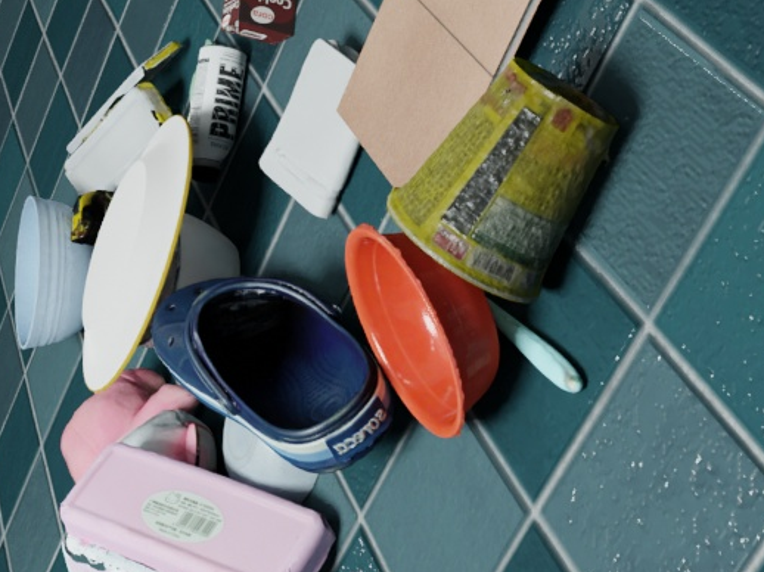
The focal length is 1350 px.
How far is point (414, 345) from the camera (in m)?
0.756
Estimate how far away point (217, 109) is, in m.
1.133
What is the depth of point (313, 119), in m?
0.973
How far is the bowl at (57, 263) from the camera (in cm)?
133.1
